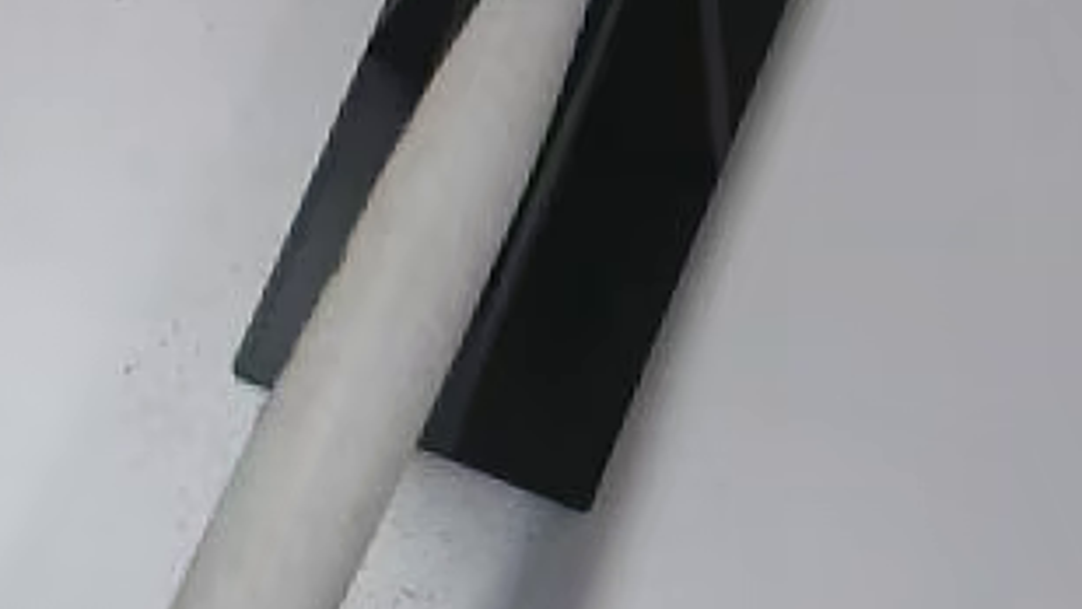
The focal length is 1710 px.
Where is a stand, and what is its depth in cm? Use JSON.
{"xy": [677, 155], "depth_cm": 34.9}
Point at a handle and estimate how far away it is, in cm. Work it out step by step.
Position in the image: (376, 365)
Opposite edges: (323, 293), (456, 356)
Span in the image = sqrt((456 - 323)^2 + (356 - 293)^2) = 147 px
Real span: about 1.8 cm
Depth = focal length * real span / span in the image = 1710 * 1.8 / 147 = 20.9 cm
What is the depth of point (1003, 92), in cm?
36.1
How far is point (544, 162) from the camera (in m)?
0.25
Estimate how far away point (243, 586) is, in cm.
19.7
